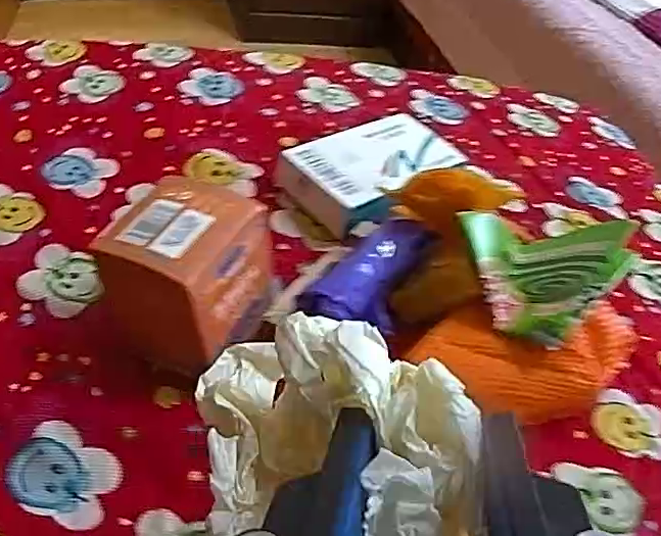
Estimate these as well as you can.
Q: Looking at this photo, would you say the spot at pixel (x=482, y=46) is nearer to the camera than the spot at pixel (x=658, y=48)?
A: No.
Q: Has the spot at pixel (x=91, y=277) got more than 39 centimeters of space between it and the camera?
A: No.
Q: How far from the spot at pixel (x=468, y=324) is the spot at pixel (x=466, y=261)? Tell me briefly.
A: Just about 2.4 centimeters.
Q: camera to the spot at pixel (x=612, y=460) distance pls
Tell me briefly.
A: Depth: 21.7 centimeters.
Q: Along the viewing direction, how far away is the spot at pixel (x=216, y=250)? Tell me briefly.
A: Maybe 19.2 centimeters.
Q: distance camera the spot at pixel (x=466, y=261)
Tell me briefly.
A: 23.5 centimeters.
Q: How far back from the lens is the spot at pixel (x=468, y=324)? Tell me briefly.
A: 23.0 centimeters or so.
